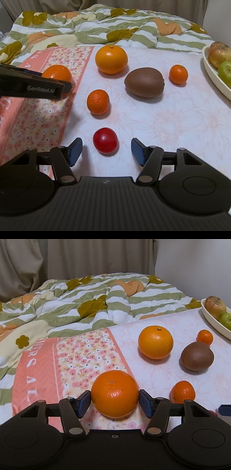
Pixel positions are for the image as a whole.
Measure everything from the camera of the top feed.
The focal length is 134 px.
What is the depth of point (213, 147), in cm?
15.3
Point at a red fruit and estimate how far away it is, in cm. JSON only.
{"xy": [105, 140], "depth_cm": 15.7}
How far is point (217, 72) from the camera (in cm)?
22.8
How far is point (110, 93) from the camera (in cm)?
22.3
